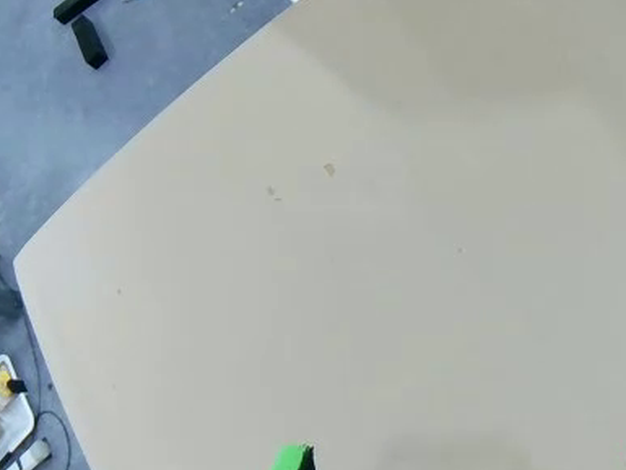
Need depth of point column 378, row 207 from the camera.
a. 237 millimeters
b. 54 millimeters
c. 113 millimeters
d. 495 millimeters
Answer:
d. 495 millimeters
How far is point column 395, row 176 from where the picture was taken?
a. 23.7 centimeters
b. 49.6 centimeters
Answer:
b. 49.6 centimeters
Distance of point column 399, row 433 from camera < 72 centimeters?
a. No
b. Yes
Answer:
b. Yes
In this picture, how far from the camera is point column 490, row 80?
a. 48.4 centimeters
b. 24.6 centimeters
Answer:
a. 48.4 centimeters
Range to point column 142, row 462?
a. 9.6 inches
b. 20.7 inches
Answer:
b. 20.7 inches
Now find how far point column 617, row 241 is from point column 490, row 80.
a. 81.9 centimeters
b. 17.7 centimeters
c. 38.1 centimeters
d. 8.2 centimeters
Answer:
b. 17.7 centimeters
